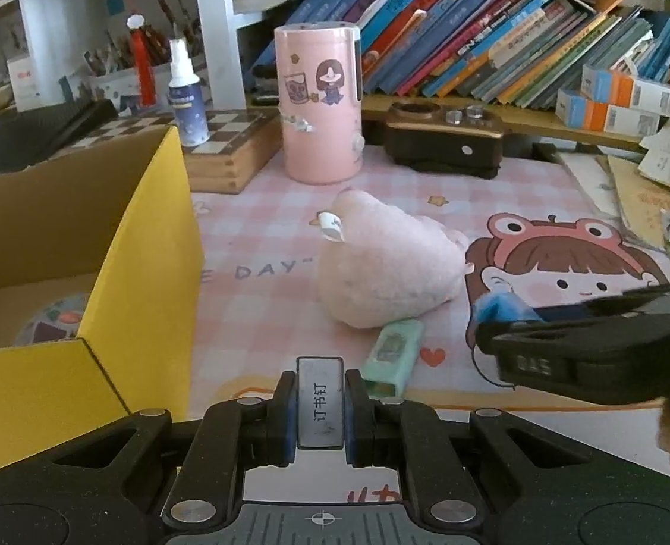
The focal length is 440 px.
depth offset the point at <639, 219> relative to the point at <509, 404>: 136 millimeters
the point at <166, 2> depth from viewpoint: 714 millimeters
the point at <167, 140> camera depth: 272 millimeters
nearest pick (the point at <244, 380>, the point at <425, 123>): the point at <244, 380>
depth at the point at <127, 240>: 183 millimeters
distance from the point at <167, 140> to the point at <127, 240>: 117 millimeters
